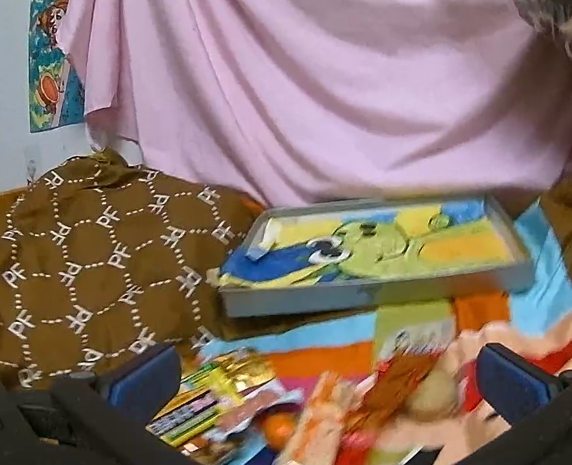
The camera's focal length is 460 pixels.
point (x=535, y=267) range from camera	473 millimetres
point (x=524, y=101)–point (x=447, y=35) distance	165 millimetres
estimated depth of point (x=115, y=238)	586 millimetres
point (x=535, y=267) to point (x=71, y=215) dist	603 millimetres
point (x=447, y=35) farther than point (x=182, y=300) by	143 millimetres
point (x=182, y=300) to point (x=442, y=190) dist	410 millimetres
